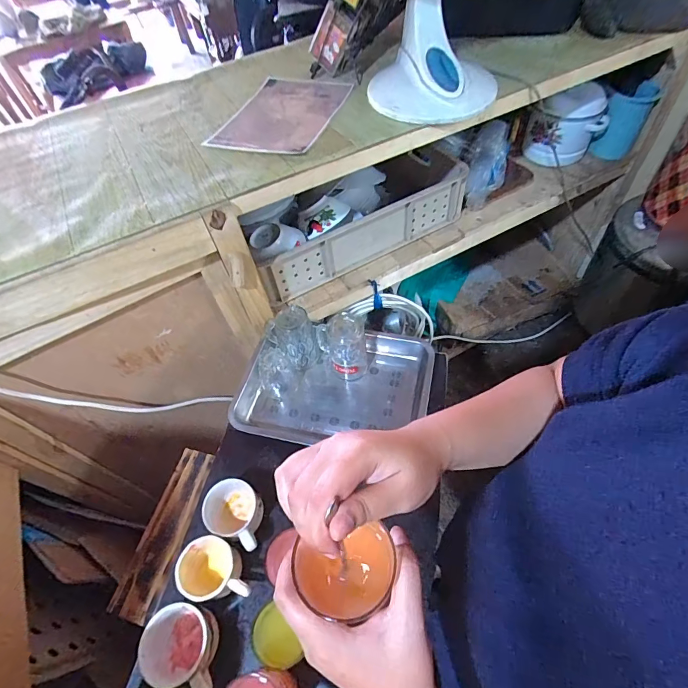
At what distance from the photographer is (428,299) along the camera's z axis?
4.976 feet

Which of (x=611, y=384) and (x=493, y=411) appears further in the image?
(x=493, y=411)

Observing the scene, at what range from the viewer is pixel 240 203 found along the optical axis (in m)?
0.659

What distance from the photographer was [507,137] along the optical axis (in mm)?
1144

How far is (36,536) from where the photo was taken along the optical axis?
81.8 cm

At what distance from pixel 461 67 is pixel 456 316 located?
85.1cm

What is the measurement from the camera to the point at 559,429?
0.932ft

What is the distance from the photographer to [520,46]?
2.935 ft

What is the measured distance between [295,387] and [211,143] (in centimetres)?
49.0

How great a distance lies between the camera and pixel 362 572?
0.289m

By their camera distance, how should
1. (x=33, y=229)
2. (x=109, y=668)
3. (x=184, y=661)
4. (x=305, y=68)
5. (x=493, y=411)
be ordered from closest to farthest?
(x=493, y=411)
(x=184, y=661)
(x=33, y=229)
(x=109, y=668)
(x=305, y=68)

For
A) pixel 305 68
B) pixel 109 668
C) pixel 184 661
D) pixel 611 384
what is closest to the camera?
pixel 611 384

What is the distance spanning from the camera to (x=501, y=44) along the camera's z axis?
0.890m

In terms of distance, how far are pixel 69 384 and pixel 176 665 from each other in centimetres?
51.7

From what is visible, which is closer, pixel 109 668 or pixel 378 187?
pixel 109 668

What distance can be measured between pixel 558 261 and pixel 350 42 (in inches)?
47.30

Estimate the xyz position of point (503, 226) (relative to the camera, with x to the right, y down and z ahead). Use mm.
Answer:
(448, -328, 1099)

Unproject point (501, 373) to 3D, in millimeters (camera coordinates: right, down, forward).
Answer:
(648, 119, 1610)

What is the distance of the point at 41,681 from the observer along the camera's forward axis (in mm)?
635

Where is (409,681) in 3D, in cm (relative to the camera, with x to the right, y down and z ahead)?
(4.3, 22.1, 25.7)

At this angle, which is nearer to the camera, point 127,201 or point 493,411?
point 493,411

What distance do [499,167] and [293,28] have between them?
1728mm

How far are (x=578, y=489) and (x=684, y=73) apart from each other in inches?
54.41
